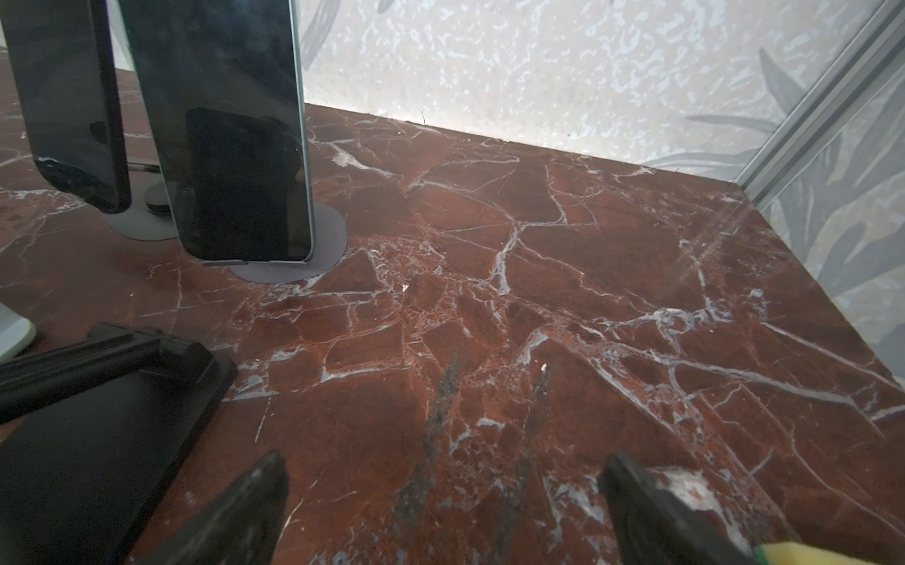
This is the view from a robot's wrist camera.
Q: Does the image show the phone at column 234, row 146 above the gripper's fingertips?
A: yes
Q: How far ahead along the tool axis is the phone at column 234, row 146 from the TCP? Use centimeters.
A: 11.1 centimeters
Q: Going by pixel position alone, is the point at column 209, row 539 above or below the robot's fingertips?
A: below
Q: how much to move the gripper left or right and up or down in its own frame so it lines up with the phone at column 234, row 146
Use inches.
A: 4.0 inches left and 2.9 inches up
